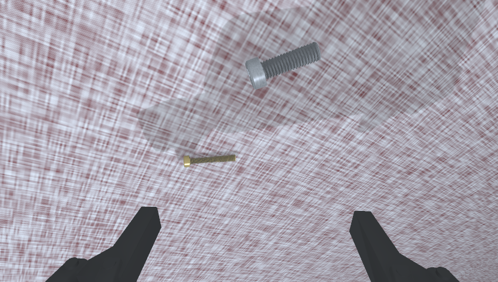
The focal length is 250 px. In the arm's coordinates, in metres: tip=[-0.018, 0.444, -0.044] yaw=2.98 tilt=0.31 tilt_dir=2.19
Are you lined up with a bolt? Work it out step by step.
Bolt: at (207, 159)
Going straight down, the gripper lands at: (238, 151)
Offset right in the image ≈ -0.022 m
Offset up in the image ≈ 0.002 m
Image right, in the arm's axes = (cos(yaw), sin(yaw)) = (cos(2.98), sin(2.98)) = (-0.987, 0.161)
Image up, in the arm's axes = (-sin(yaw), cos(yaw)) = (-0.161, -0.987)
Move = offset right × image right + offset up × image up = -0.022 × (-0.987, 0.161) + 0.002 × (-0.161, -0.987) = (0.021, -0.006) m
New position = tip + move = (-0.018, 0.444) + (0.021, -0.006) = (0.003, 0.438) m
Length of the move = √(0.021² + (-0.006)²) = 0.022 m
Lined up (within 0.02 m)? 0.022 ≥ 0.02, so no
